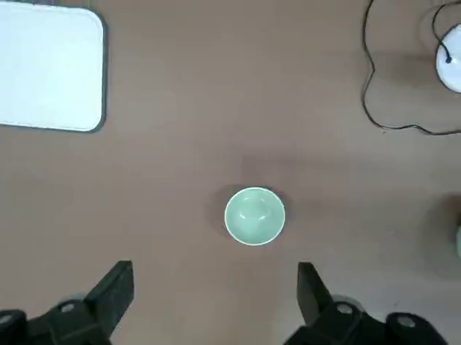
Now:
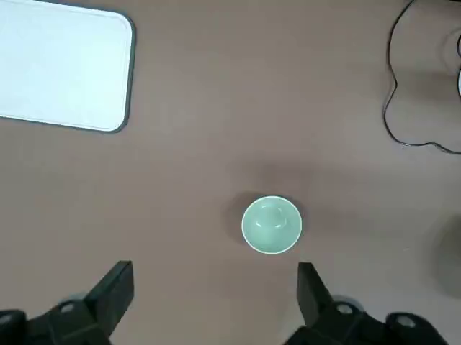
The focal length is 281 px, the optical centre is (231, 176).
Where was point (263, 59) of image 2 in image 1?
[237, 49]
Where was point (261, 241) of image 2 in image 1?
[246, 233]
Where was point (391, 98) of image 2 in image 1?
[369, 82]
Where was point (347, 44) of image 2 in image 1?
[322, 30]
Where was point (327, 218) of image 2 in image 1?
[311, 207]
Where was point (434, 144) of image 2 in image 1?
[415, 127]
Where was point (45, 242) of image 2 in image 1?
[31, 246]
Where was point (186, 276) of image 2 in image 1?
[173, 272]
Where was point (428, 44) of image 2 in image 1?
[404, 25]
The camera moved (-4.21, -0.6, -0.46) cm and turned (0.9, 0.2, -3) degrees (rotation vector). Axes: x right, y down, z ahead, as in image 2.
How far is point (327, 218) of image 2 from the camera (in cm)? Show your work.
In image 1: (311, 207)
Lens distortion: small
Without the rotation = (311, 207) rotated by (-0.9, -0.2, 3) degrees = (308, 216)
Disparity in x = 308 - 327 = -19 px
Pixels from centre = 308 - 231 = 77 px
Depth = (focal length · move right - pixels from centre · move ahead) / disparity = (281 · (-4.21) - 77 · (-0.46)) / (-19) = (-1183.01 - (-35.42)) / (-19) = -1147.59 / (-19) = 60.4 cm
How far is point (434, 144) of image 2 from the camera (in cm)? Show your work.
In image 1: (415, 127)
Lens distortion: small
Without the rotation = (415, 127) rotated by (-0.9, -0.2, 3) degrees = (415, 141)
Disparity in x = 415 - 434 = -19 px
Pixels from centre = 415 - 231 = 184 px
Depth = (focal length · move right - pixels from centre · move ahead) / disparity = (281 · (-4.21) - 184 · (-0.46)) / (-19) = (-1183.01 - (-84.64)) / (-19) = -1098.37 / (-19) = 57.8 cm
